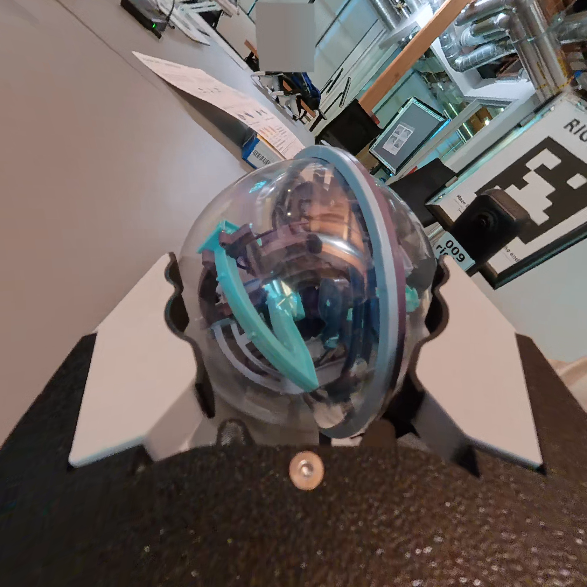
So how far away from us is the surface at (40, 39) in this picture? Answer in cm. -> 29.0cm.
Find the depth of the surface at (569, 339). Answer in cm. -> I'd say 202.2cm.
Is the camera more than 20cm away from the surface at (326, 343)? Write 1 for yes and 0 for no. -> 0
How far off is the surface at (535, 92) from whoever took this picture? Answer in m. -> Close to 2.796m.
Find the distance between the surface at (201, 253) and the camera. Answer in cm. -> The surface at (201, 253) sits about 13.8cm away.
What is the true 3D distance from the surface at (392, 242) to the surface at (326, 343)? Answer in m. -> approx 0.051m
